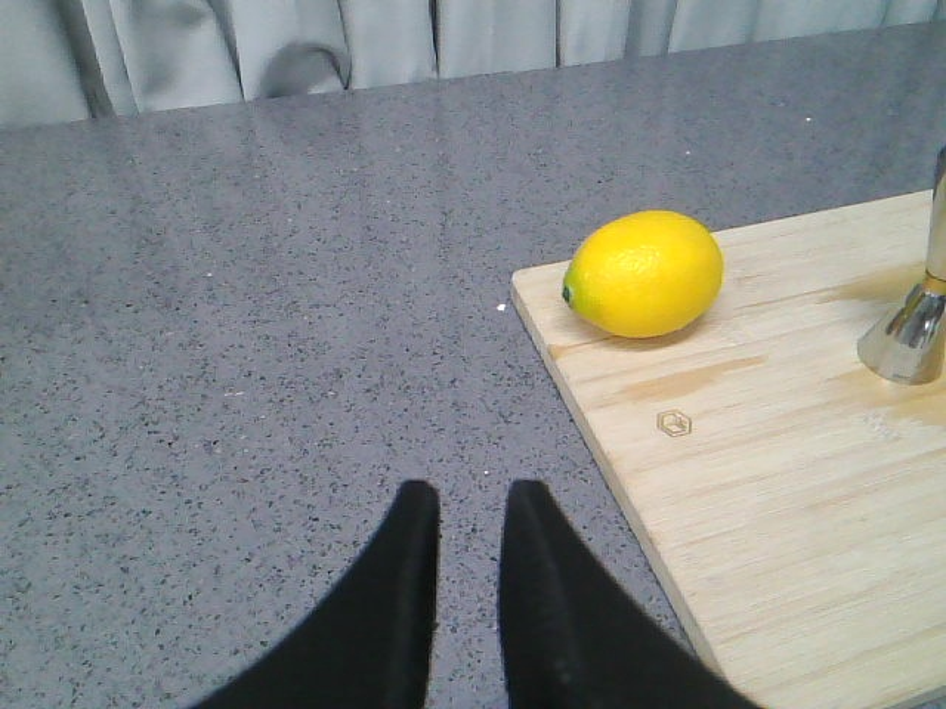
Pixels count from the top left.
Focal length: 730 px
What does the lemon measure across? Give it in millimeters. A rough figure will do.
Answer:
Approximately 72 millimetres.
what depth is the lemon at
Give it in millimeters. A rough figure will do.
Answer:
Approximately 361 millimetres.
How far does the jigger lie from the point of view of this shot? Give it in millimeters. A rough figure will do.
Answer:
Approximately 375 millimetres.
